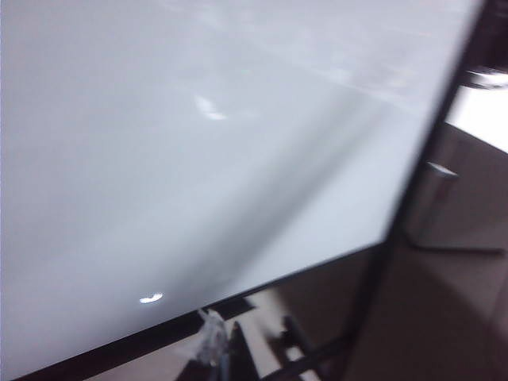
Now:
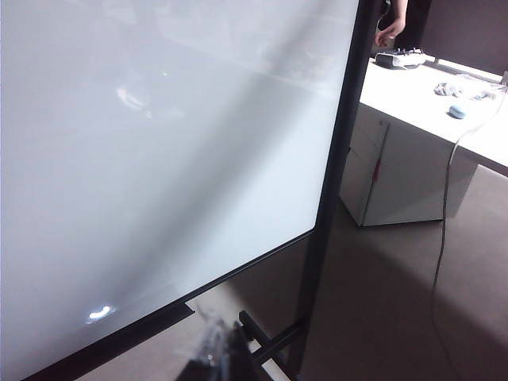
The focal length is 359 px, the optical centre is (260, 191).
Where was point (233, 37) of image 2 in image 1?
[335, 42]
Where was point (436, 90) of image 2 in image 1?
out of view
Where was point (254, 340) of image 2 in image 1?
[294, 347]
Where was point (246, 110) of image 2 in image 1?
[334, 116]
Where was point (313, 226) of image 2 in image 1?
[378, 240]
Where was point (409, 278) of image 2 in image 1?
[466, 308]
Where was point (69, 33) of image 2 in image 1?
[189, 29]
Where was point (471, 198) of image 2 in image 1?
out of view
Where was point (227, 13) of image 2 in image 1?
[333, 18]
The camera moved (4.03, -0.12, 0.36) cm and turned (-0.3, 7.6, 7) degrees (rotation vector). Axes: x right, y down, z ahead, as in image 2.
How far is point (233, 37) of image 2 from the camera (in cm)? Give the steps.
In image 1: (335, 42)
Lens distortion: small
With the camera's turn undone = (335, 42) rotated by (0.3, -7.6, -7) degrees = (268, 37)
Shift in x = 268 - 233 = 35 px
Pixels from centre = 268 - 260 = 8 px
Depth = (focal length * move right - pixels from centre * move ahead) / shift = (359 * 4.03 - 8 * 0.36) / 35 = (1446.77 - 2.88) / 35 = 1443.89 / 35 = 41.3 cm
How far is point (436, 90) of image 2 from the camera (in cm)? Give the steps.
In image 1: out of view, so can't triangulate
Depth ~ 130.8 cm
